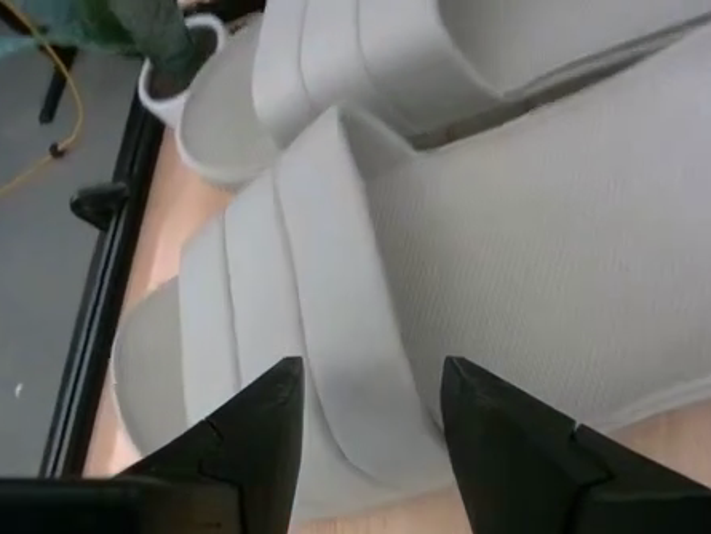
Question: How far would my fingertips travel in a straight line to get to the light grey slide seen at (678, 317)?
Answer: 3 in.

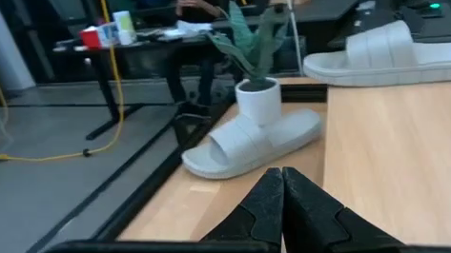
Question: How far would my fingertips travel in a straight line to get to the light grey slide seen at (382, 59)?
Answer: 12 in.

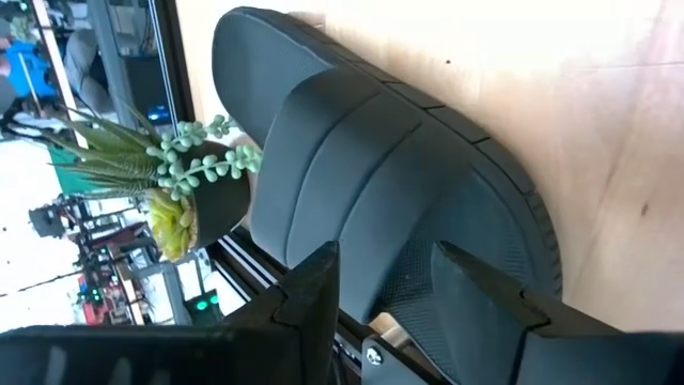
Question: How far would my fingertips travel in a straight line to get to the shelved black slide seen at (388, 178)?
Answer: 1 in.

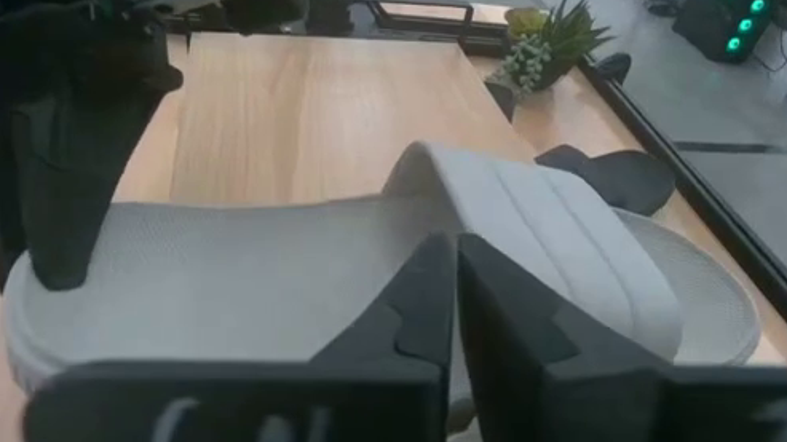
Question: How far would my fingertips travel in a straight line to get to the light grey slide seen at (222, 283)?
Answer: 3 in.

